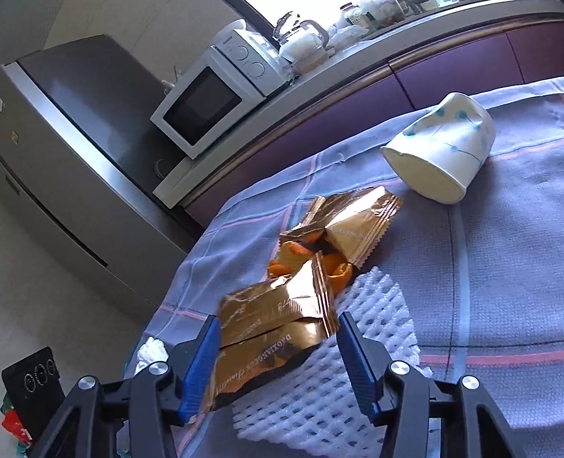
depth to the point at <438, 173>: 0.134 m
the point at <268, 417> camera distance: 0.107 m
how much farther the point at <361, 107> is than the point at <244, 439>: 0.377 m
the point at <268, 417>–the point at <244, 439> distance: 0.042 m
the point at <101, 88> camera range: 0.714 m
